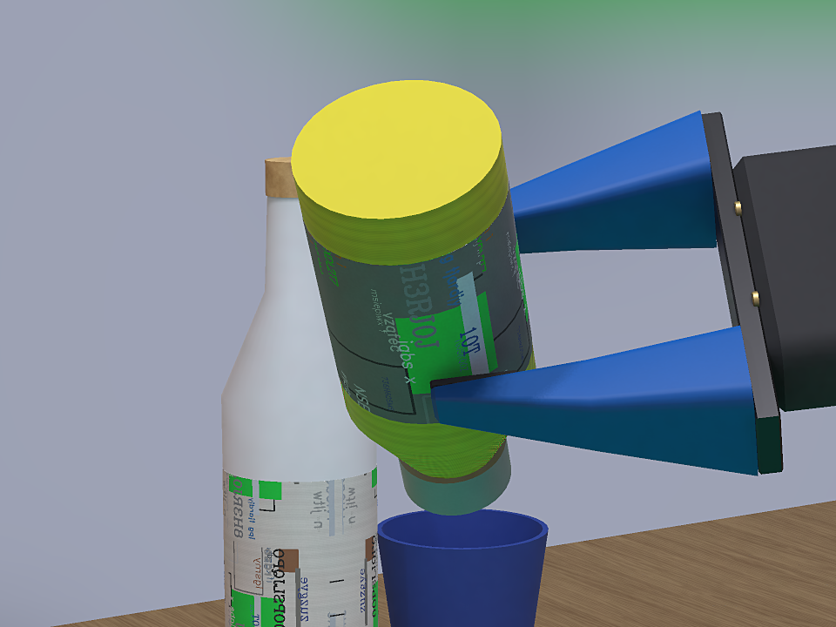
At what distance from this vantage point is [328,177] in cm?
58.6

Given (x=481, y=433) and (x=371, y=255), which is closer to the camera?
(x=371, y=255)

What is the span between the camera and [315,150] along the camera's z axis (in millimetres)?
594

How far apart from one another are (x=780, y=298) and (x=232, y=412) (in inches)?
23.82

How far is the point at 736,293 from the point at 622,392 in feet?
0.14

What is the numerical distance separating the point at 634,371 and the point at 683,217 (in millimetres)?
69

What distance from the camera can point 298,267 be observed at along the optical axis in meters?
1.17

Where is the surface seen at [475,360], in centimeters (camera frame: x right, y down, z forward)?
(1.4, 1.2, 61.0)

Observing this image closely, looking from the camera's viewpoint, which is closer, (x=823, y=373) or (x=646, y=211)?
(x=823, y=373)

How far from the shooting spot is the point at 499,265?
599mm

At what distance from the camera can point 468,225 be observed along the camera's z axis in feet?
1.91

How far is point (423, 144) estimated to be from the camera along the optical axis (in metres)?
0.59

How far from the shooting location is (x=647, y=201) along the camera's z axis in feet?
2.11

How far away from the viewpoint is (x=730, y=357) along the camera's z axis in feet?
1.92

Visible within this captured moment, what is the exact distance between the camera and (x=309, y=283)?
3.859ft

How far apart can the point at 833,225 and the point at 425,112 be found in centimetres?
10.9

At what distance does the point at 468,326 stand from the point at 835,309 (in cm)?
9.0

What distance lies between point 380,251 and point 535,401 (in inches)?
2.14

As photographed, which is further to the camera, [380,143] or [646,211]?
[646,211]

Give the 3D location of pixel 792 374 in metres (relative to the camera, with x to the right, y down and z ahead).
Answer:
(0.091, 0.015, 0.594)

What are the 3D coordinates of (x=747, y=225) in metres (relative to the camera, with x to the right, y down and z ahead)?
(0.084, -0.022, 0.626)
